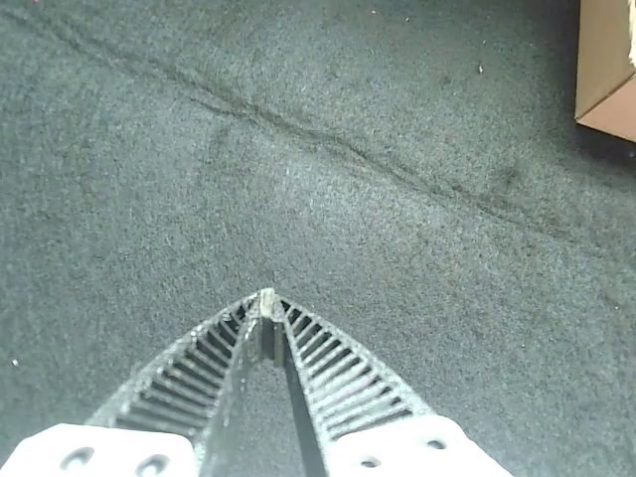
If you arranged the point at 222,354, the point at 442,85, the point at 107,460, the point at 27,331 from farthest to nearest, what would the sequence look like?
the point at 442,85 > the point at 27,331 > the point at 222,354 > the point at 107,460

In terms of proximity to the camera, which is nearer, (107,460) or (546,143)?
(107,460)

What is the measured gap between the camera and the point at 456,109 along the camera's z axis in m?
0.204

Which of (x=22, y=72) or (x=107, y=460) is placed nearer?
(x=107, y=460)

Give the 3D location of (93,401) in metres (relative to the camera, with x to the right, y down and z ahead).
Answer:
(-0.068, 0.053, 0.143)

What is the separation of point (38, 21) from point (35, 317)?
0.120 m

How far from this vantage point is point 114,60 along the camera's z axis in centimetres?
18.4

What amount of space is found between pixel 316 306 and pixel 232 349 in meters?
0.067

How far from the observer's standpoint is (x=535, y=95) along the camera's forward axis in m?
0.216

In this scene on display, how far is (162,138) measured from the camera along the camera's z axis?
176 millimetres

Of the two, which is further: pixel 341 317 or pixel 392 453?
pixel 341 317

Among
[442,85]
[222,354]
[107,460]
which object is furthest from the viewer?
[442,85]

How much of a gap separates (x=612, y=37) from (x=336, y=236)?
0.508ft

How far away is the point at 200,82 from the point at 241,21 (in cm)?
3.7

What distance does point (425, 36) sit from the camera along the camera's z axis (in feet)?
0.703

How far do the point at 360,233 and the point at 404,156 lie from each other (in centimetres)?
4.1

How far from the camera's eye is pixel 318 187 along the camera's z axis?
0.590ft

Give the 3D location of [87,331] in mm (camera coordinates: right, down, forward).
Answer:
(-73, 32, 150)

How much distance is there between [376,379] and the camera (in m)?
0.089

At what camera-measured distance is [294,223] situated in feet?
0.569

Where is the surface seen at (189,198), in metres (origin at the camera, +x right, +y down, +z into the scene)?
(-0.045, -0.013, 0.170)

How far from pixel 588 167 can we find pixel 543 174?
0.025 m

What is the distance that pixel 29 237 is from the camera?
0.512 feet
